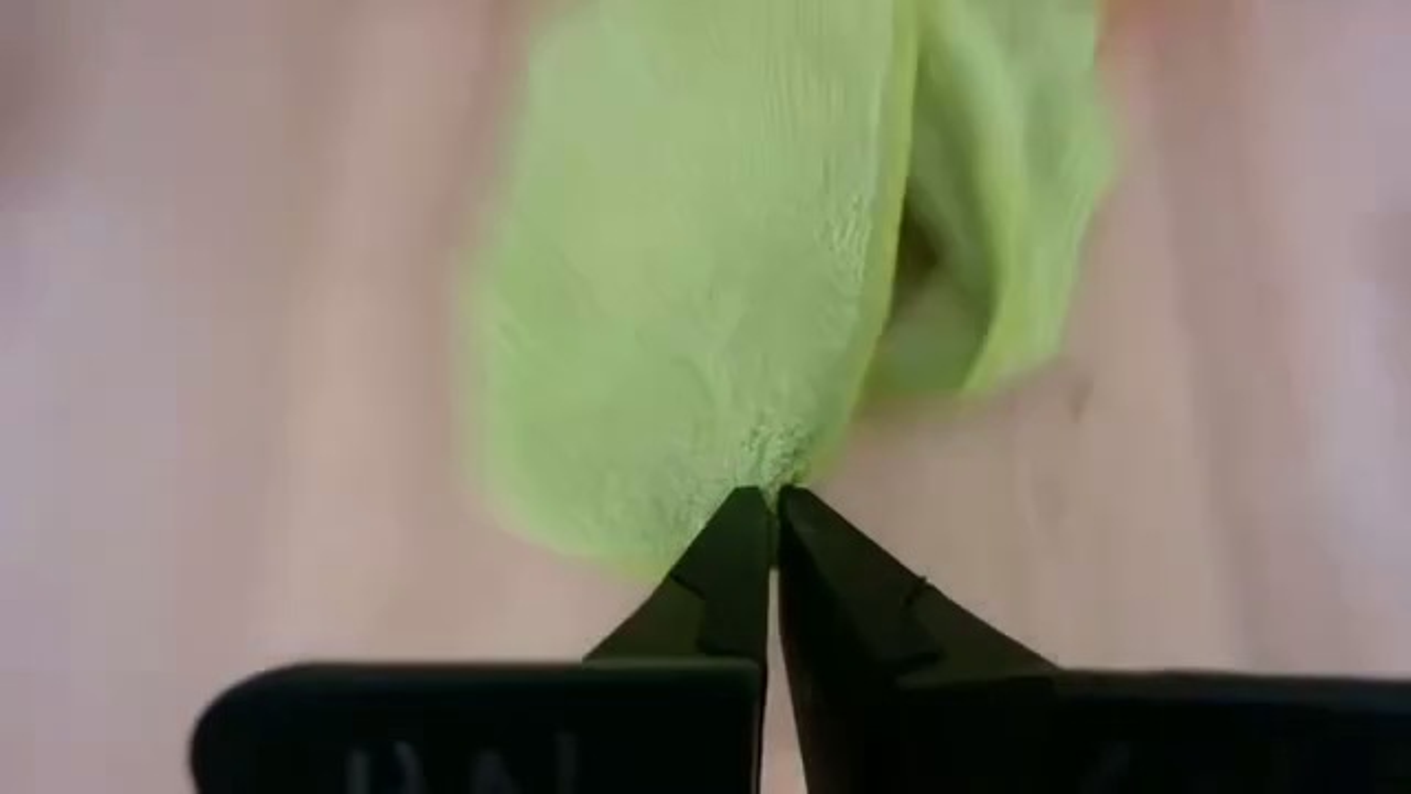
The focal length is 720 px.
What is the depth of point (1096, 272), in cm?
17.5
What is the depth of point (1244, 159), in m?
0.179
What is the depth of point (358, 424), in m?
0.182
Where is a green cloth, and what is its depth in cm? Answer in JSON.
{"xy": [737, 131], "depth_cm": 15.7}
